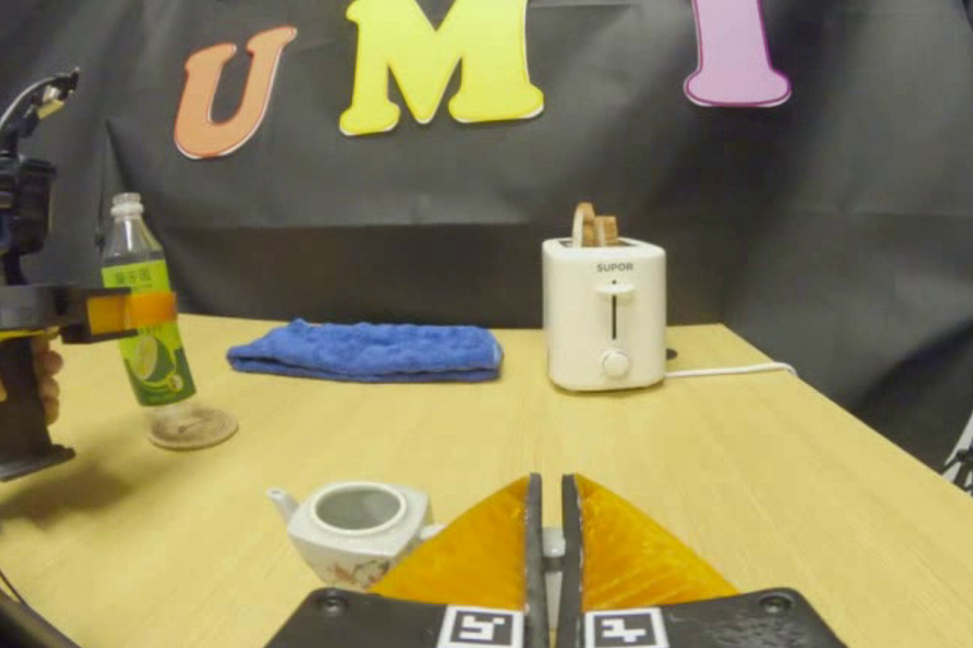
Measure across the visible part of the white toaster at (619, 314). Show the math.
Actual span: about 12.7 cm
Edge pixels: (544, 314), (665, 314)
Span in pixels = 665 - 544 = 121 px
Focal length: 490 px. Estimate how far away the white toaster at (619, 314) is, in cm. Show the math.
Depth = focal length * actual span / span in pixels = 490 * 12.7 / 121 = 51.4 cm
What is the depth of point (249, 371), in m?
0.512
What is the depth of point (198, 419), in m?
0.337
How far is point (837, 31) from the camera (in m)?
0.600
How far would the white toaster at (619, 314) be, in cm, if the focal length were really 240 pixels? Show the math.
Depth = focal length * actual span / span in pixels = 240 * 12.7 / 121 = 25.2 cm
